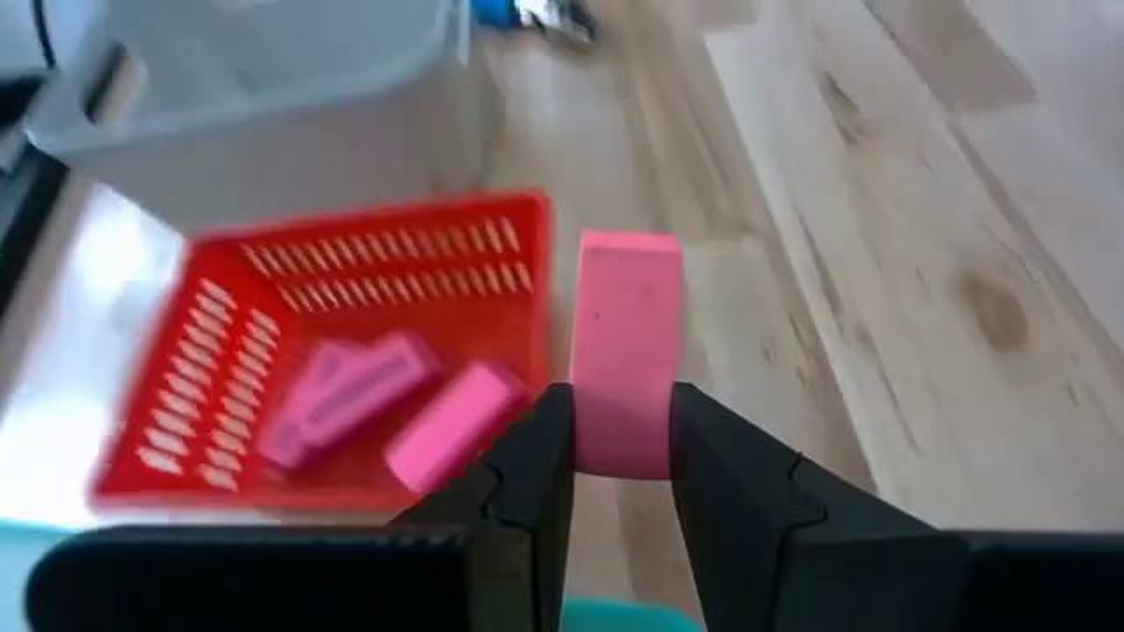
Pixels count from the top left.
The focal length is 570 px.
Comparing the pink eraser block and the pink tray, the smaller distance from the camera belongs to the pink eraser block.
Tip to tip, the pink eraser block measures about 4.7 cm.
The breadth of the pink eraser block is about 2.0 cm.
